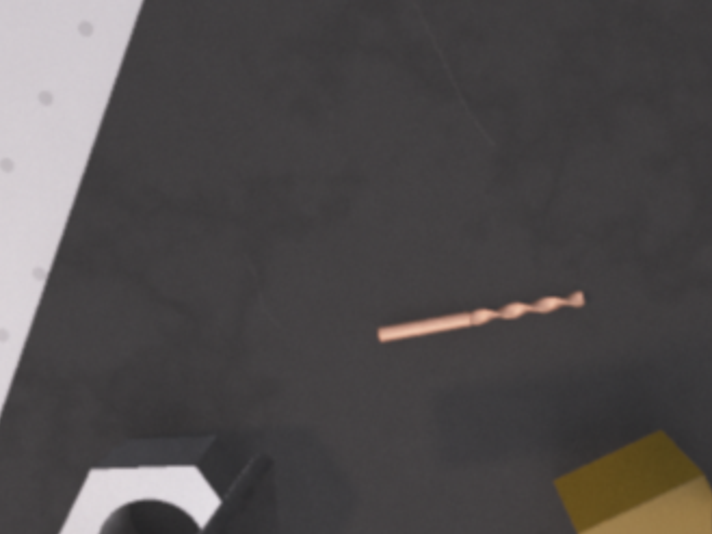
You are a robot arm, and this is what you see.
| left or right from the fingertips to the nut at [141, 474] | left |
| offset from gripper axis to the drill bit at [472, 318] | left by 0.1 inches / up by 1.3 inches |
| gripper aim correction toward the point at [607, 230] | right by 1.1 inches / up by 2.1 inches |
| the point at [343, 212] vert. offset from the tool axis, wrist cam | up by 2.2 inches |
